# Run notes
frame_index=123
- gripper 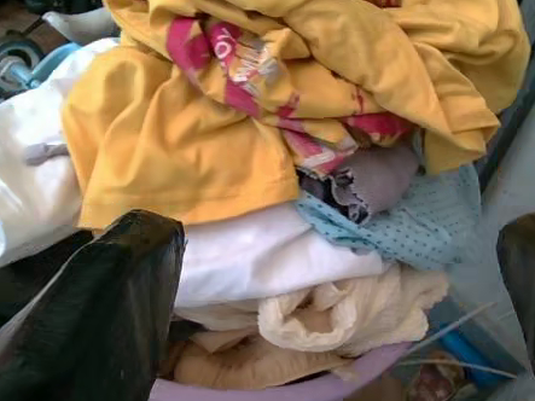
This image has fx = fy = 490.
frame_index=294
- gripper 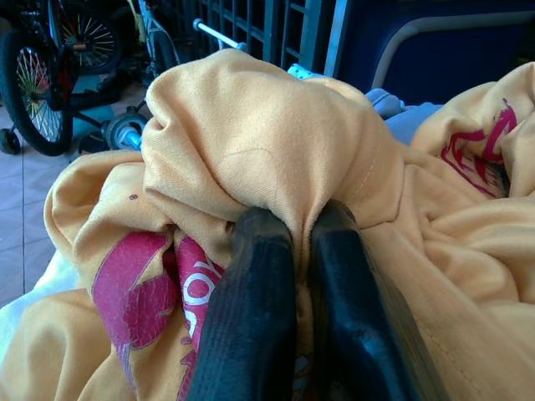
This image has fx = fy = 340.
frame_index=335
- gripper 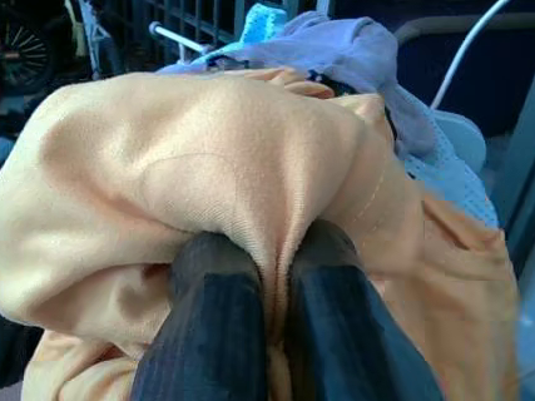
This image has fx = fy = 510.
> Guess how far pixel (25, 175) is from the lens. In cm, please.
9.7 centimetres
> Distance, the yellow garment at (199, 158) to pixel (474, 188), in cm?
42.3 centimetres
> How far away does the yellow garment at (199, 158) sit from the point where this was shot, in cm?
8.6 centimetres
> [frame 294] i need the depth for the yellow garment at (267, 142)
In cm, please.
8.6 centimetres
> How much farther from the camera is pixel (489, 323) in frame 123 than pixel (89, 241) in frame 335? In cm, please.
93.3 centimetres
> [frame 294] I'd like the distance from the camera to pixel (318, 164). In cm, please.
8.5 centimetres
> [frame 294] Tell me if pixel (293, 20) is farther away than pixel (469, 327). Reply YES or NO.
YES
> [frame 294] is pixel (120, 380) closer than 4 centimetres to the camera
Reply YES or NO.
NO
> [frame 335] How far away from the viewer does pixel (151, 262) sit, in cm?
9.4 centimetres
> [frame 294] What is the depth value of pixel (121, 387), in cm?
9.4 centimetres
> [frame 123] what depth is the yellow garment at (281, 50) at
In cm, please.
25.0 centimetres
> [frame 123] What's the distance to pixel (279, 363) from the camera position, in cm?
29.1 centimetres
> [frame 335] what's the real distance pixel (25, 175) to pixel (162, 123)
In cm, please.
2.9 centimetres
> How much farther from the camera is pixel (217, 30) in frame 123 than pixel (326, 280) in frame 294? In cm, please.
20.8 centimetres
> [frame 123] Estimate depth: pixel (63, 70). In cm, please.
37.6 centimetres
